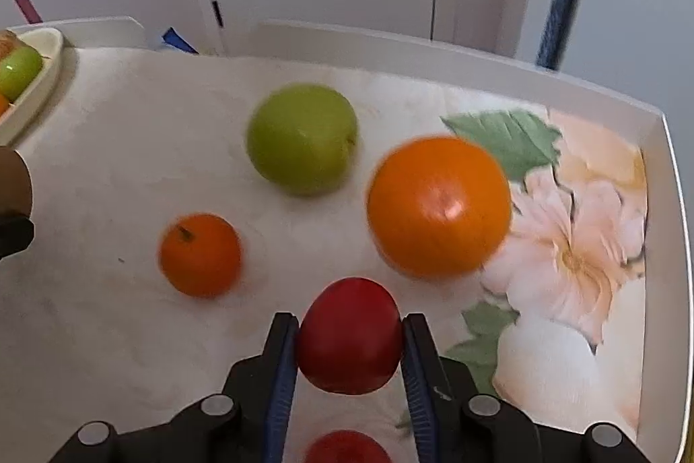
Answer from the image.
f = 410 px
Trimming the picture strip by strip from its bottom, does the red fruit @ (350, 335) survive longer than the green apple @ (301, 132)?
No.
If the red fruit @ (350, 335) is ranked as less distant from the camera than the green apple @ (301, 132), is that ranking correct or wrong?
Correct.
